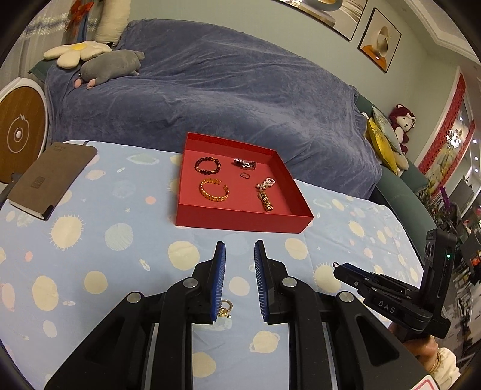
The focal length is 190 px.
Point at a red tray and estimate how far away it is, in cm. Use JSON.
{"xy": [241, 211], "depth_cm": 27.9}
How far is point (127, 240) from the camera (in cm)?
22.9
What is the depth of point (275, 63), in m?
1.036
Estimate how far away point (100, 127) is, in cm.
65.1
